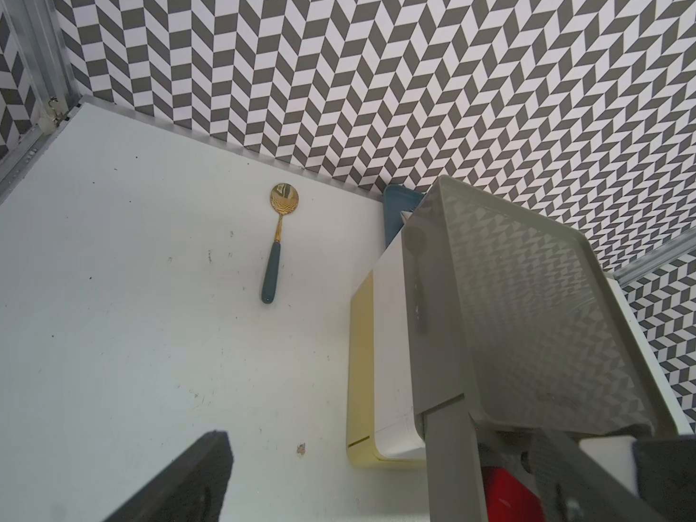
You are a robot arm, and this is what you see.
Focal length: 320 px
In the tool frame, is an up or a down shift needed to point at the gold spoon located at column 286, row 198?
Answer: Down
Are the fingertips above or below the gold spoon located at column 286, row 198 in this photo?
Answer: Below
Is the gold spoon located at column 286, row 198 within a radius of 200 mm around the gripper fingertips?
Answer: No
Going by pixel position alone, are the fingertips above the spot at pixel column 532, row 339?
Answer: No
